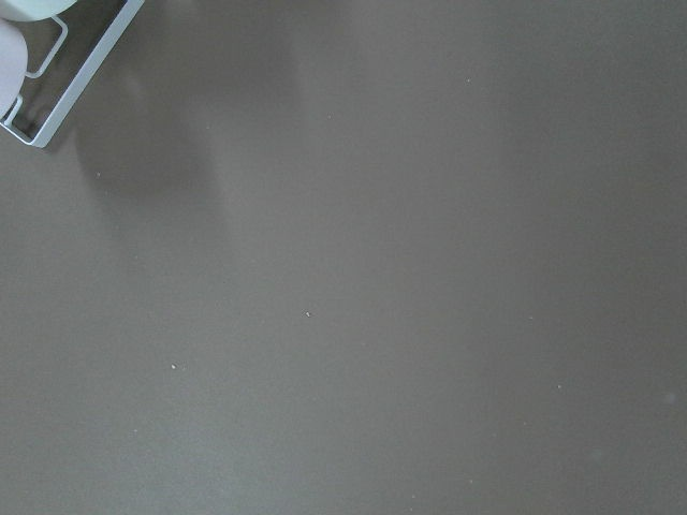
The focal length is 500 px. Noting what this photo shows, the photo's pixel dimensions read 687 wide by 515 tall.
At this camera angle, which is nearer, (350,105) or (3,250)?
(350,105)

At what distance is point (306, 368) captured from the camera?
369 millimetres

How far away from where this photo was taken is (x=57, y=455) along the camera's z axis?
1.264ft

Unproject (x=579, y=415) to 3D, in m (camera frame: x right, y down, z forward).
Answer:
(0.169, 0.112, 0.359)

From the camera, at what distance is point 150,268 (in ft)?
1.217

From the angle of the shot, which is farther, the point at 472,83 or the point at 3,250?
the point at 3,250

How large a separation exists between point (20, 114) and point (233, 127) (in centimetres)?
16.1

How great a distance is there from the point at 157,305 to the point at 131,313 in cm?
2.1

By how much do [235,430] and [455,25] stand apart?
33.3cm

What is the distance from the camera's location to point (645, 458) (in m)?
0.358

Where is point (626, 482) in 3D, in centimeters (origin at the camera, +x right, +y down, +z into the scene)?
(20.5, 16.1, 36.0)

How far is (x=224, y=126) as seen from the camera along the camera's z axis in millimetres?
361

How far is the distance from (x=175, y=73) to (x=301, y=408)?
261mm

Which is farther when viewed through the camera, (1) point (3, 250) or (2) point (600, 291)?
(1) point (3, 250)

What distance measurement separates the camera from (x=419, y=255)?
358mm

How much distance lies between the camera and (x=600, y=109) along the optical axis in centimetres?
34.4

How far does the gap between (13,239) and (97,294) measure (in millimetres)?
77

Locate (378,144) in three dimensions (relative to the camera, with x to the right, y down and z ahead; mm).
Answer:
(24, -83, 355)

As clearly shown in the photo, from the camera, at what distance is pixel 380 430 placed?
14.50 inches

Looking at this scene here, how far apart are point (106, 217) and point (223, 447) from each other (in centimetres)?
19.4

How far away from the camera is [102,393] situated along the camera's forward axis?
0.380 meters
